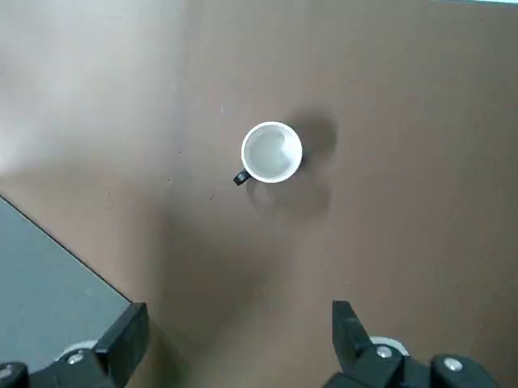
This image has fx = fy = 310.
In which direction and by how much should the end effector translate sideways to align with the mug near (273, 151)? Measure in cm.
Probably 3.1 cm right.
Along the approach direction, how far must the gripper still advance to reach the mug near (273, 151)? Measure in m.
Approximately 0.429 m.
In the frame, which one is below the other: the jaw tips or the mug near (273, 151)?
In the frame, the jaw tips are below the mug near (273, 151).
